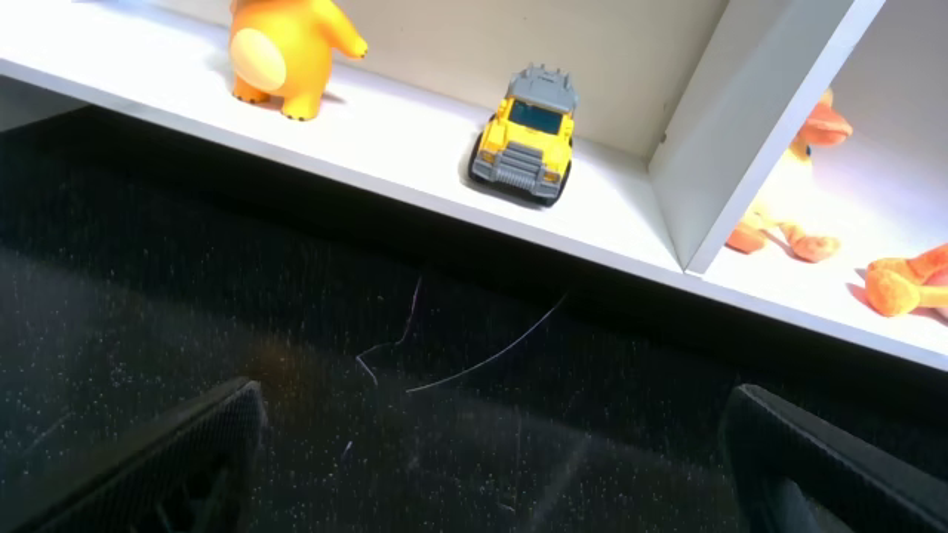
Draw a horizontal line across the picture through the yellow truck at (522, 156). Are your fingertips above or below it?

In the picture, the fingertips are below the yellow truck at (522, 156).

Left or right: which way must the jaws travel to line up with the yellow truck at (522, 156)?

Should be right.

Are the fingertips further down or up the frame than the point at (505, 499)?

The fingertips are further up in the frame.

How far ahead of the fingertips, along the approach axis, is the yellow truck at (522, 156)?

Approximately 22.2 cm.

